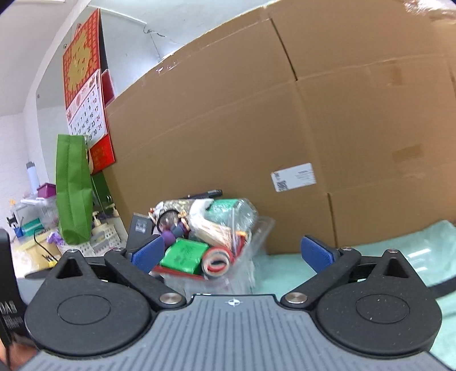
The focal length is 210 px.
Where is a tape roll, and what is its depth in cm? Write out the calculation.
Location: (217, 259)
Edge pixels: (201, 262), (232, 262)
Size in pixels = 232 − 201 = 31 px
Physical size ≈ 4.5 cm
Depth = focal length × physical size / size in pixels = 210 × 4.5 / 31 = 30.5 cm
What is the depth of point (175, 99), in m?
0.44
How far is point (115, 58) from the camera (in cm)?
101.5
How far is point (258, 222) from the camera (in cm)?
40.6
